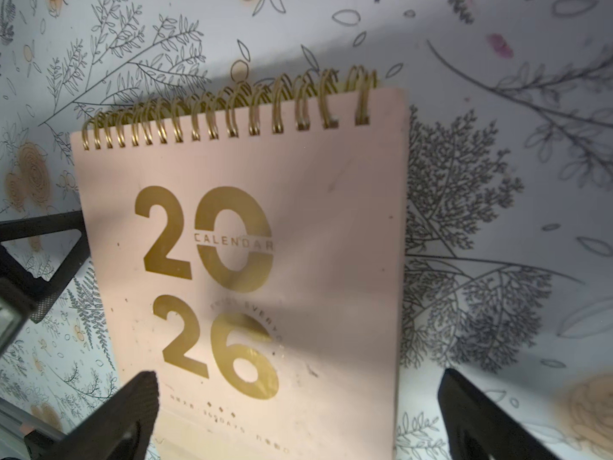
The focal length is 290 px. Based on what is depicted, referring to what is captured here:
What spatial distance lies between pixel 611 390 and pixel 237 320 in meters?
0.122

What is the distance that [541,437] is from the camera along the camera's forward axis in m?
0.103

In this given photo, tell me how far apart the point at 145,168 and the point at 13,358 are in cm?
37.0

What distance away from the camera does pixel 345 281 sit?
91 millimetres

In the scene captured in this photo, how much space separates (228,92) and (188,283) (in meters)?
0.077

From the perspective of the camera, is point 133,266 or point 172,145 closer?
point 172,145

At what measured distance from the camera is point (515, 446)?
7.0 centimetres

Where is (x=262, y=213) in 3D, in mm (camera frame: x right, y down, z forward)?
(-15, -5, 97)

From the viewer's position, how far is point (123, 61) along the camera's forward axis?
0.141 metres

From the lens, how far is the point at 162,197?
4.47 inches

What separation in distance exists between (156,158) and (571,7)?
13.4 cm

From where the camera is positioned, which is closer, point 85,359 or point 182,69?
point 182,69

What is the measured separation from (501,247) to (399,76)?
0.061 m

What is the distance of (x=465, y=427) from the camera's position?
0.089 metres

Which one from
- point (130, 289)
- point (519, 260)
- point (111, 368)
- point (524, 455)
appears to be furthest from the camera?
point (111, 368)

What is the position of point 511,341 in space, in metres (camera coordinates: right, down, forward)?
(0.068, 0.034, 0.099)

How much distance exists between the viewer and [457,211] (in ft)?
0.316

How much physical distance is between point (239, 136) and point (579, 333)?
0.391ft

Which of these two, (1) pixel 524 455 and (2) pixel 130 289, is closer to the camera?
(1) pixel 524 455

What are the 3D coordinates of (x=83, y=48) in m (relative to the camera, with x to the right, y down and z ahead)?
(-0.124, -0.094, 0.150)

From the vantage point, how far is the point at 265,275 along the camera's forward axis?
0.103 m

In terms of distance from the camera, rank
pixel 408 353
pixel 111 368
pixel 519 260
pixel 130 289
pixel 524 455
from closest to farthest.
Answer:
pixel 524 455, pixel 519 260, pixel 408 353, pixel 130 289, pixel 111 368

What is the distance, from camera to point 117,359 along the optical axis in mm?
169
